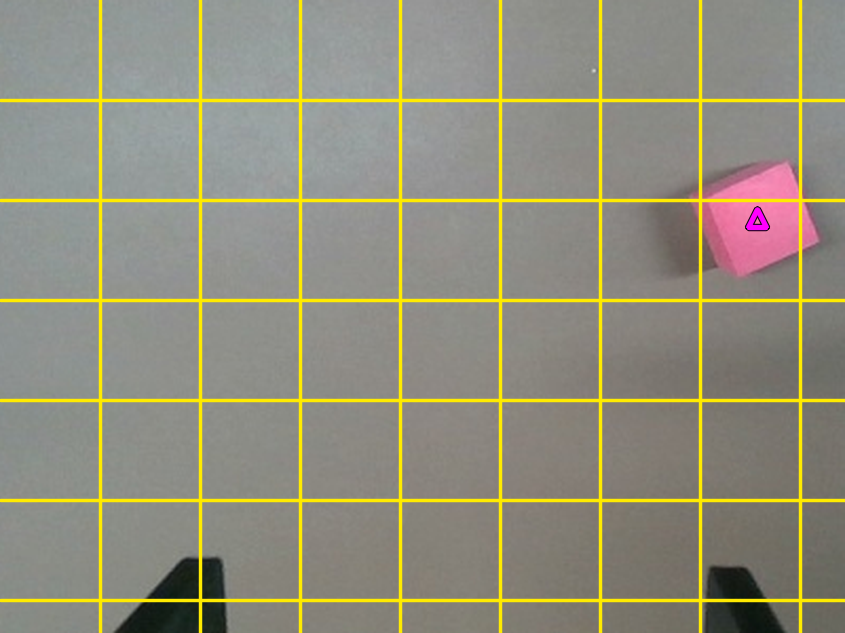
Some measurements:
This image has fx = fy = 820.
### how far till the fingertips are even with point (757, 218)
about 0.387 m

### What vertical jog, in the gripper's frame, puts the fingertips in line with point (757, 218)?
up 0.084 m

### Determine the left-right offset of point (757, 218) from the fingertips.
right 0.168 m

